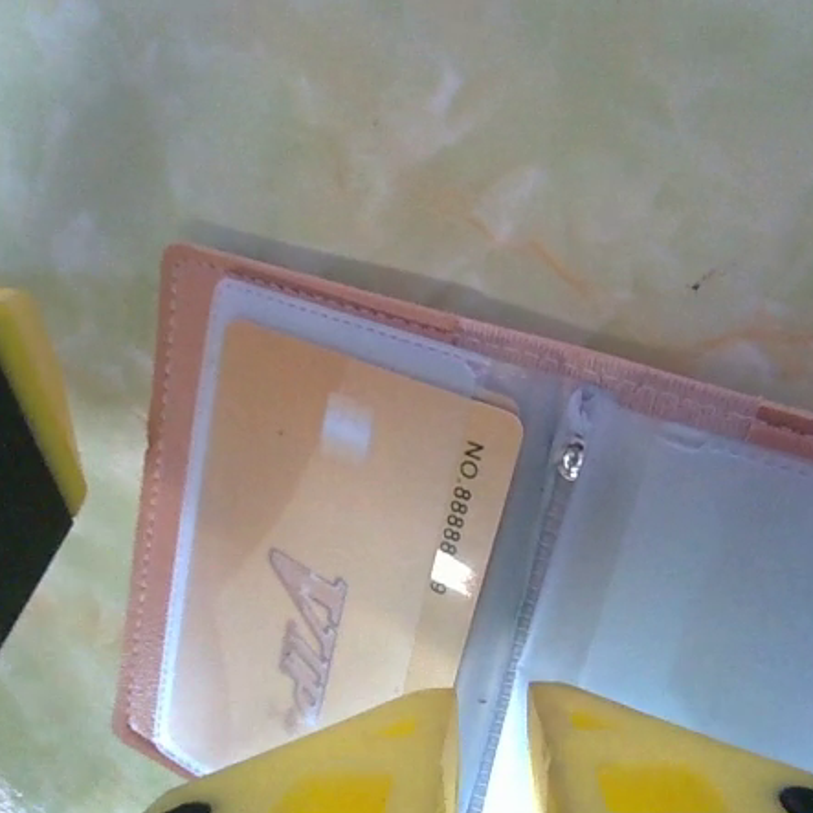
Which horizontal and vertical shift centers the end effector on the brown wallet (metres)? Answer in JSON. Count right and up as positive.

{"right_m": 0.042, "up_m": 0.014}

Which horizontal and vertical shift centers the end effector on the tan-gold credit card at (356, 478) (metres)? Answer in JSON. Count right and up as positive.

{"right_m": -0.022, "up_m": 0.016}

Tool tip moves 0.07 meters along its heading. Still short of the tan-gold credit card at (356, 478) afterwards? Answer in JSON.

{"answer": false}

What's the along-axis gap between the gripper tips and the brown wallet (metres)? Answer in JSON.

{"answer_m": 0.009}

